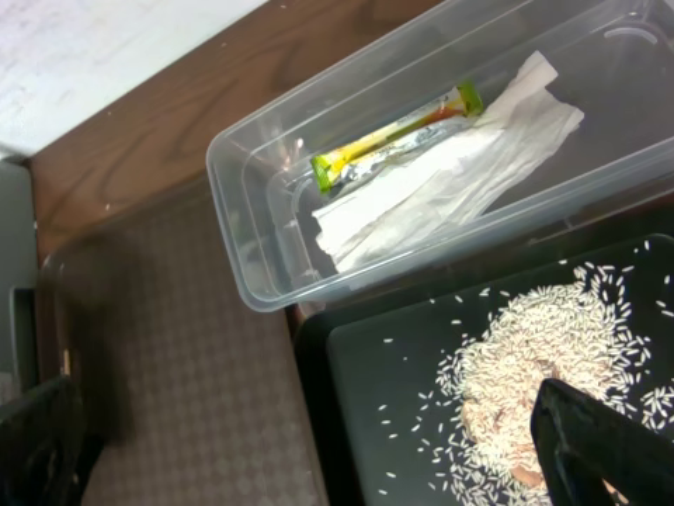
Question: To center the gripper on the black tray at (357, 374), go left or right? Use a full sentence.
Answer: Horizontally, the black tray at (357, 374) is offset from the gripper to the right.

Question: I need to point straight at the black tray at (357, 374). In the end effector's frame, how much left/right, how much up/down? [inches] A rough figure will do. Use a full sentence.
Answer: To center the black tray at (357, 374) on the tool axis, the gripper moves 2 in to the right and 6 in down.

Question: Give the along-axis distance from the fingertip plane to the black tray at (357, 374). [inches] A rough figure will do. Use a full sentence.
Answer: For the fingertips to be even with the black tray at (357, 374), the arm must advance 8 in.

